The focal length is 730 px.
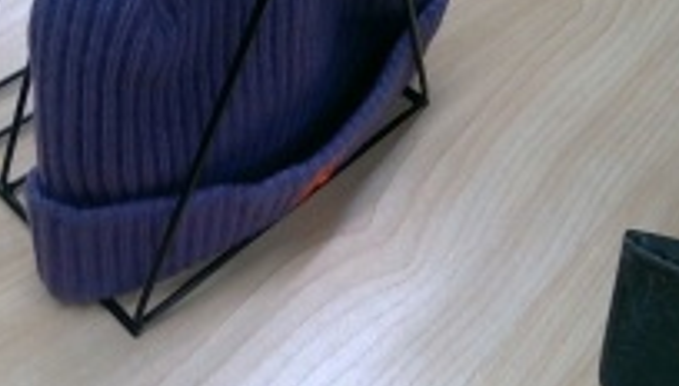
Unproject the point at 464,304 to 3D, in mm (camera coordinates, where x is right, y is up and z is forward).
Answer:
(50, -46, 310)

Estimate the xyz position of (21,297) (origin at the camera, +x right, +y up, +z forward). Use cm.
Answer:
(-13.0, -4.3, 27.8)

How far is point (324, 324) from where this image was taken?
0.29 meters

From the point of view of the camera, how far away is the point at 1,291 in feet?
0.92

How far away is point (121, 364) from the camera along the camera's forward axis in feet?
0.88

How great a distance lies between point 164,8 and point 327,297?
0.14 m

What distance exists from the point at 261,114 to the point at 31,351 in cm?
12.8

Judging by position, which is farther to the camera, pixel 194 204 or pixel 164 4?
pixel 194 204

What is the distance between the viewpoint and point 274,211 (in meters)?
0.29

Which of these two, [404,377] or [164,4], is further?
[404,377]

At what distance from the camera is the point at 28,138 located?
13.08 inches

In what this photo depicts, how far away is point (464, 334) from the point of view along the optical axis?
0.30 meters

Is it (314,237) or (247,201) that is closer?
(247,201)

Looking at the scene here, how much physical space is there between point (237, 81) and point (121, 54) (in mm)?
48

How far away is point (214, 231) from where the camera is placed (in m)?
0.28

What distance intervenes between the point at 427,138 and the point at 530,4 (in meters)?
0.13

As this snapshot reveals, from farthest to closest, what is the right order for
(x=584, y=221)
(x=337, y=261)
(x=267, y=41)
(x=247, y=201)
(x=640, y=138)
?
(x=640, y=138), (x=584, y=221), (x=337, y=261), (x=247, y=201), (x=267, y=41)

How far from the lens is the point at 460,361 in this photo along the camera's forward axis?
29.3 centimetres

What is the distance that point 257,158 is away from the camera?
0.946ft

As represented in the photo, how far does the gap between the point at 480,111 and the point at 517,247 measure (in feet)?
0.28

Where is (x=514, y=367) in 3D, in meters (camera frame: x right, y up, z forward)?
(0.066, -0.068, 0.295)

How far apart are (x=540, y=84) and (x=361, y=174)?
0.12m

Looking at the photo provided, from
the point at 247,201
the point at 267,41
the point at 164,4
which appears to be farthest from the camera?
the point at 247,201
